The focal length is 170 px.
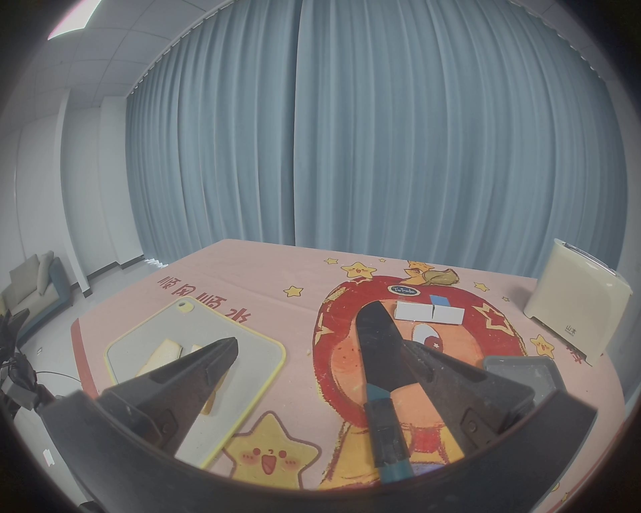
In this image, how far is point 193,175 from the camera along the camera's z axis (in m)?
1.187

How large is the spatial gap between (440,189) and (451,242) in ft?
0.988

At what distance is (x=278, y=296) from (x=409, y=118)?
3.184 ft

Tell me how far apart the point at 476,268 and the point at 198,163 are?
2.119m

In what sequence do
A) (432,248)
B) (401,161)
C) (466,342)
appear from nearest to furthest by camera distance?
(466,342) < (401,161) < (432,248)

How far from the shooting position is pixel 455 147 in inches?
24.65

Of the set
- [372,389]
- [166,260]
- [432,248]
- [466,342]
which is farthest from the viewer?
[166,260]

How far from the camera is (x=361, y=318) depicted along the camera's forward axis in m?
0.261

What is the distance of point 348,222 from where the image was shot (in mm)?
1007

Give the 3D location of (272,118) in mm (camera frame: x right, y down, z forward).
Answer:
(-279, -812, 836)

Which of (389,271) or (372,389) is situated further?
(389,271)

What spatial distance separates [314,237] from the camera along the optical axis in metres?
1.066

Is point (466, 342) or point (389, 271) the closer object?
point (466, 342)

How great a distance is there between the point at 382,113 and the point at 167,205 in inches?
81.04

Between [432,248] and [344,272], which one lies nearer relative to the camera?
[344,272]

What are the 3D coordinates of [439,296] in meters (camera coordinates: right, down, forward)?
(0.244, 0.083, 0.305)

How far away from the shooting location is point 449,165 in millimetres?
670

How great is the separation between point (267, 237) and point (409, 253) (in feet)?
3.005

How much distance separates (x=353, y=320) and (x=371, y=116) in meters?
0.932

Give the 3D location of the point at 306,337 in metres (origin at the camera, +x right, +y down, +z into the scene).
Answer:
(-0.018, 0.115, 0.229)

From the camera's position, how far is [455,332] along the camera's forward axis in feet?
0.715

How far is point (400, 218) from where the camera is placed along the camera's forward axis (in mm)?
869

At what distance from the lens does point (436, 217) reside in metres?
0.797
